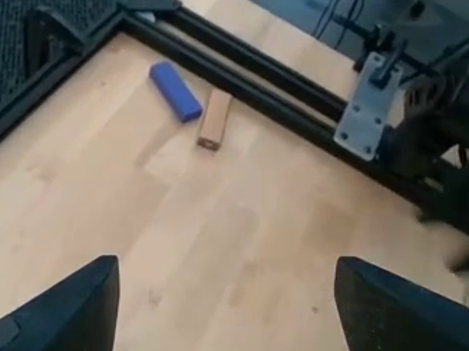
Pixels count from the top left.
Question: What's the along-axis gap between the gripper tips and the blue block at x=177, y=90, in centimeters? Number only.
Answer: 42.9

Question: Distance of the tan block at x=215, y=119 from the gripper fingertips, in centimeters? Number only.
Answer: 41.6

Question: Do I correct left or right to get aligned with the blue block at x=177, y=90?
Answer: left

